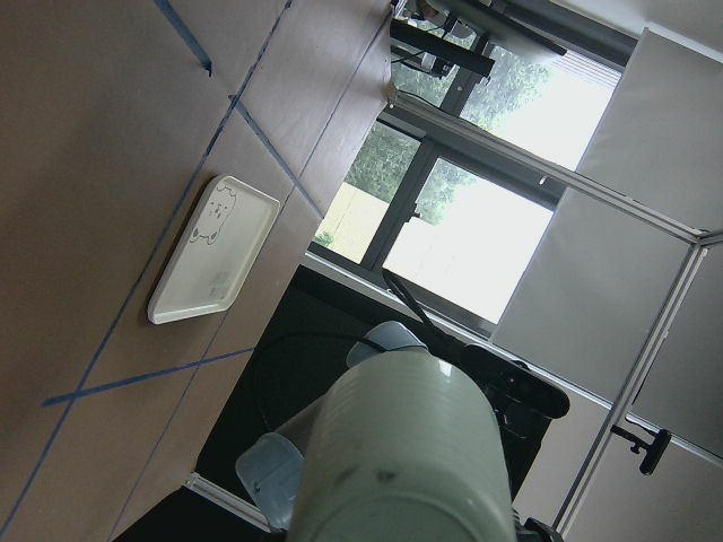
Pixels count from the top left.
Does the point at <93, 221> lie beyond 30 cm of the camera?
Yes

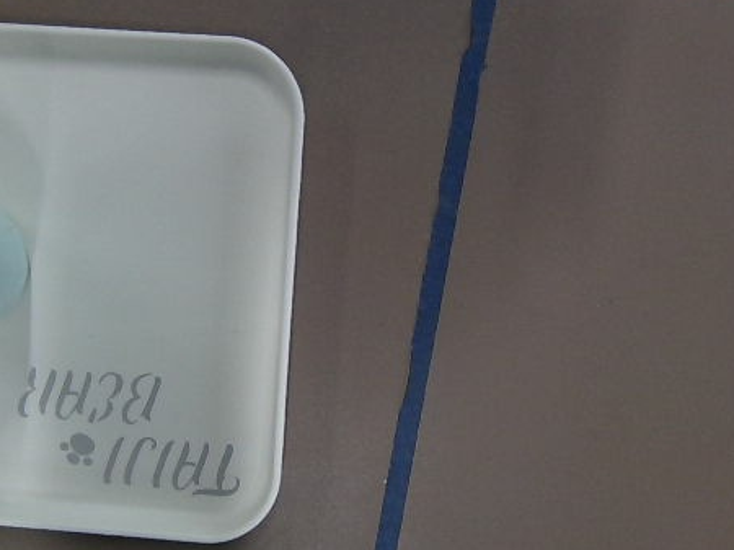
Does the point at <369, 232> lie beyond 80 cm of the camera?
No

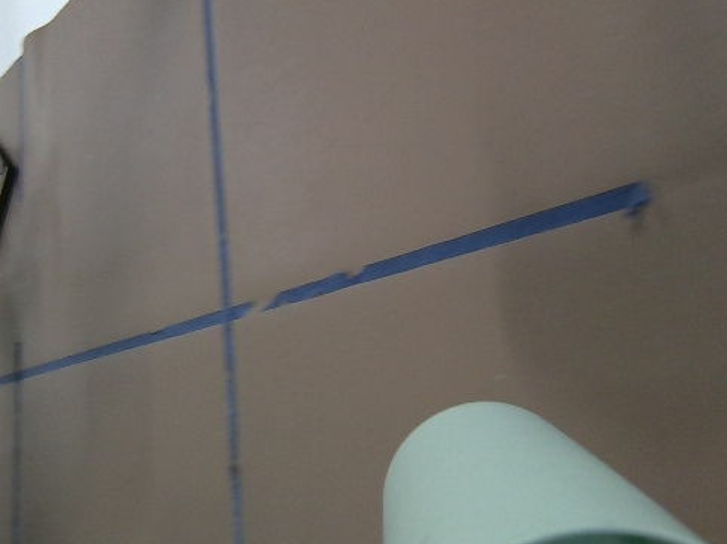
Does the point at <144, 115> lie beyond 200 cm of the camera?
No

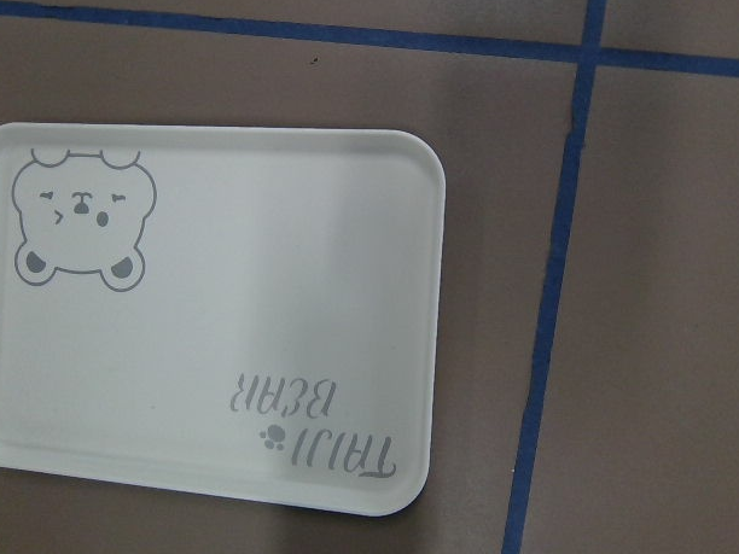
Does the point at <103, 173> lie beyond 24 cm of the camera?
Yes

